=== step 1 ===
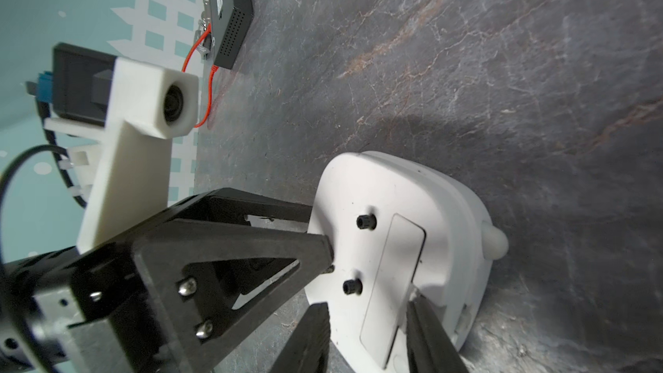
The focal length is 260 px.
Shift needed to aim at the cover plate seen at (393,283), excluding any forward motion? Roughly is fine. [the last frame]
Right 0.01 m, up 0.00 m.

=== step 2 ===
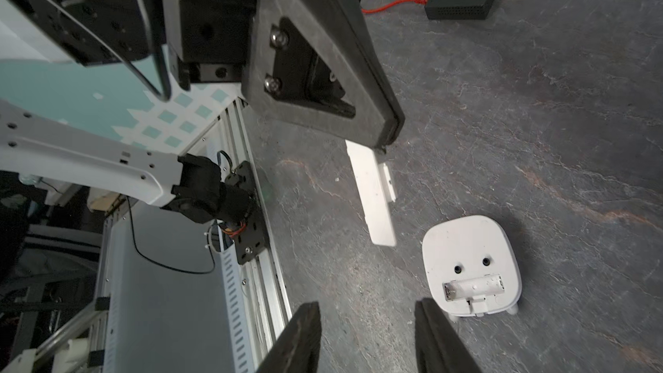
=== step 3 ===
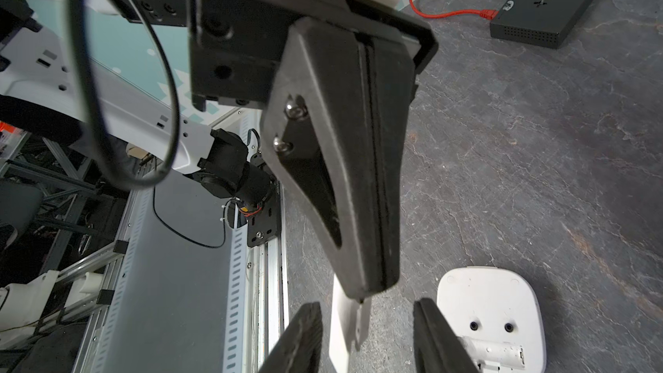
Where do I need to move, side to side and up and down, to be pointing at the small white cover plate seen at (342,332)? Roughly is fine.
Left 0.01 m, down 0.01 m.

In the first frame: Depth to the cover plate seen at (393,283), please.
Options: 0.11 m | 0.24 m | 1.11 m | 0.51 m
0.11 m

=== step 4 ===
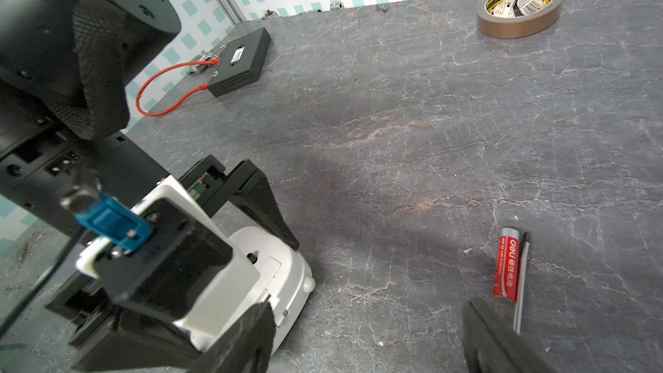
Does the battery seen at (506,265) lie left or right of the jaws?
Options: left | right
right

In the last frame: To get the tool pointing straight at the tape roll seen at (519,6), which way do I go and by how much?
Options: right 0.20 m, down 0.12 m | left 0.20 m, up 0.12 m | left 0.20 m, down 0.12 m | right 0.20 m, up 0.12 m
right 0.20 m, up 0.12 m

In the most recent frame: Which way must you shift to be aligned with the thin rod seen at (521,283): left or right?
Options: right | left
right

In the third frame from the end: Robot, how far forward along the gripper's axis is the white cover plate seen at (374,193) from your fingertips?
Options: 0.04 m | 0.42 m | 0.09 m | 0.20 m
0.04 m

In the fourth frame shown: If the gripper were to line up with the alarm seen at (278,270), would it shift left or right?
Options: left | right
left

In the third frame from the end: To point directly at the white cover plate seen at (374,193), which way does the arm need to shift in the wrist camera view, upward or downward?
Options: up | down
up

